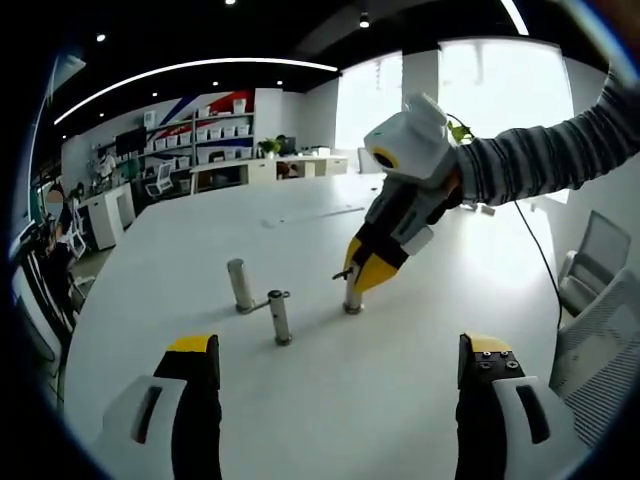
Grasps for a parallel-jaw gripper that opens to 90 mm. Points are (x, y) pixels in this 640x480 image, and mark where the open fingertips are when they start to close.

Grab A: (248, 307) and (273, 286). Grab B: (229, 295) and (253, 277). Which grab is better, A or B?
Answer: B

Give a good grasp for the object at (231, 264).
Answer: [[218, 280], [265, 289]]

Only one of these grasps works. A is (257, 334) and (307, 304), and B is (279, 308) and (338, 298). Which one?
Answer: A

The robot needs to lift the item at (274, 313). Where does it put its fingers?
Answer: [[271, 334], [286, 302]]

